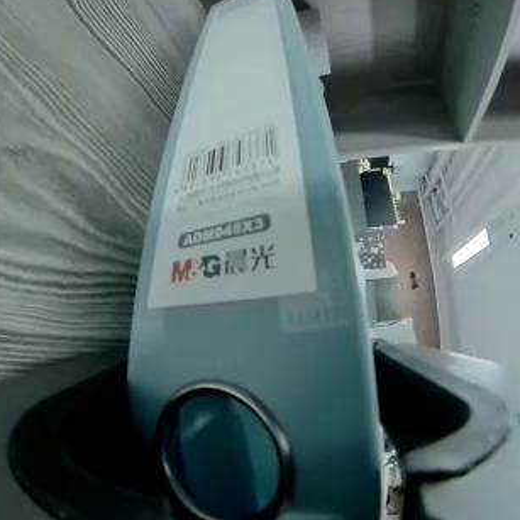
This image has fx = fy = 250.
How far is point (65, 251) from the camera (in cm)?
7.2
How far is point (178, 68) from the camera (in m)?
0.137
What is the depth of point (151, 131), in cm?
11.6
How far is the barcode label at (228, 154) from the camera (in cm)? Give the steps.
Actual span: about 3.9 cm
Edge pixels: (184, 169), (276, 140)
Span in pixels = sqrt((276 - 184)^2 + (169 - 140)^2) = 96 px
Depth = focal length * actual span / span in pixels = 250 * 3.9 / 96 = 10.2 cm
